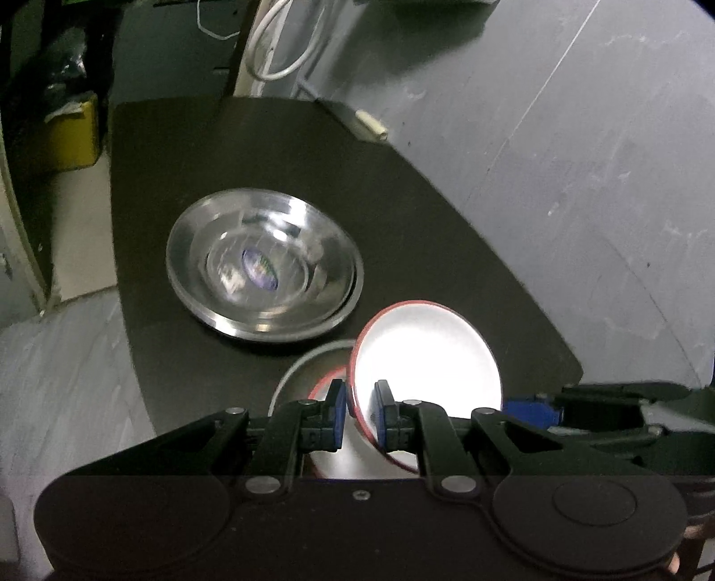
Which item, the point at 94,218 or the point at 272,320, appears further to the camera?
the point at 94,218

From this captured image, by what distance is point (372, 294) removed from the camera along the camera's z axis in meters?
0.330

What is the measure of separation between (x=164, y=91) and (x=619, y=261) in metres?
1.349

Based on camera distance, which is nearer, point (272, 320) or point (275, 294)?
point (272, 320)

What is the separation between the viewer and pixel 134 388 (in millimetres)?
815

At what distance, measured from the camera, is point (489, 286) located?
1.404 feet

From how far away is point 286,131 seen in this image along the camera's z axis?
47.9cm

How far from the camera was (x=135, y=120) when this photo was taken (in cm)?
36.0

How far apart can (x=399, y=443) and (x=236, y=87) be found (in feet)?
3.242

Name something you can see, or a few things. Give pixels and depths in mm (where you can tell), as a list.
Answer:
- grey wall [559,134]: 364 mm
- grey plate [309,358]
- dark table [250,148]: 410 mm

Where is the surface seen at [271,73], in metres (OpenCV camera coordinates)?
(-0.246, -0.629, 0.715)

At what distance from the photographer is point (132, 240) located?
0.825 feet

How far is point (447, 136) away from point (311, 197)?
286 millimetres

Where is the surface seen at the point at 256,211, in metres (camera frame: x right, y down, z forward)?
(-0.102, -0.091, 0.299)

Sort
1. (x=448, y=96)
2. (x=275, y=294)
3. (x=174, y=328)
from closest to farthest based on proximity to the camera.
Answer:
(x=174, y=328) → (x=275, y=294) → (x=448, y=96)

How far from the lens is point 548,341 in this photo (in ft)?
1.349

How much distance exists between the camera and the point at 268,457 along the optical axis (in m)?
0.069

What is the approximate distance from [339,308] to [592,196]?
0.375m
